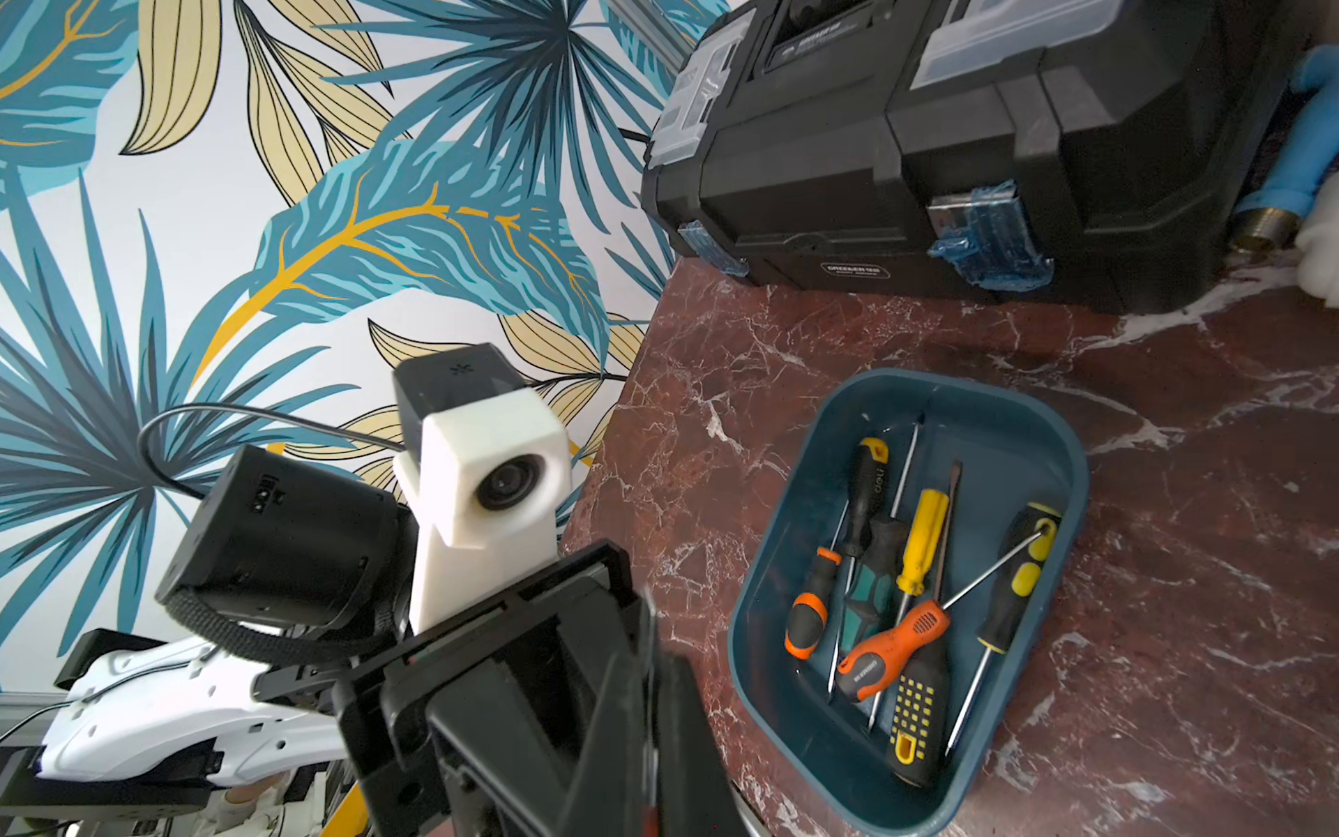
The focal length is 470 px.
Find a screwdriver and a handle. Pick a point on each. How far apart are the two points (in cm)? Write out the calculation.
Screwdriver: pixel (1034, 524), depth ≈ 27.1 cm
Handle: pixel (872, 667), depth ≈ 29.7 cm
Gap across the image ≈ 12.2 cm
Depth gap = 29.7 - 27.1 = 2.6 cm
Distance = √(gap across the image² + depth gap²) = √(12.2² + 2.6²) = 12.5 cm
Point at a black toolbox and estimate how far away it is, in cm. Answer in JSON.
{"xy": [811, 155], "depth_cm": 29.9}
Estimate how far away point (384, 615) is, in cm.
19.2
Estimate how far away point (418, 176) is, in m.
0.578
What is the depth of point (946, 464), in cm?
33.8
